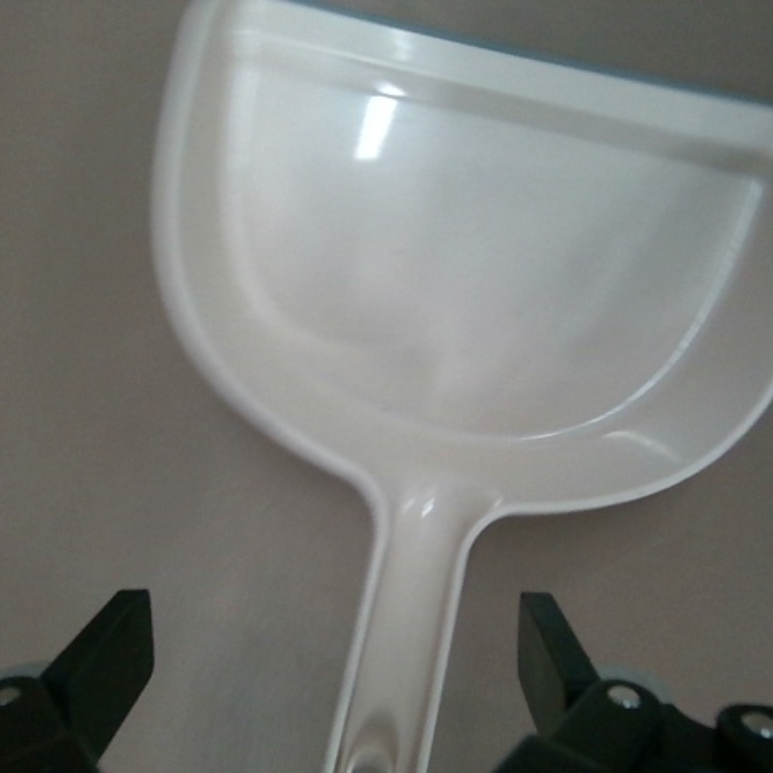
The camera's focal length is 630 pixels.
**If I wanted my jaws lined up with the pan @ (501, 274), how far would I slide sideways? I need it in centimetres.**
Best guess: 6.0 centimetres to the right.

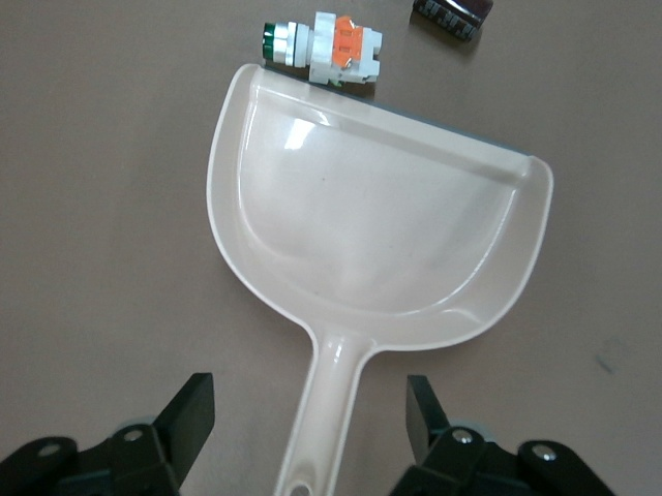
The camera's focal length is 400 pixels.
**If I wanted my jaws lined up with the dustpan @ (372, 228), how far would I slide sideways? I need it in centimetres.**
Best guess: 3.9 centimetres to the right.

